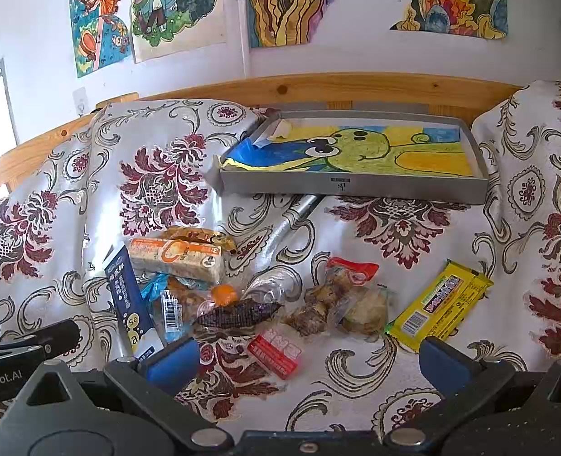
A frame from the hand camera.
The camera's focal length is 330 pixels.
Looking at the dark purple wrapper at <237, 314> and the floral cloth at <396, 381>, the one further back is the dark purple wrapper.
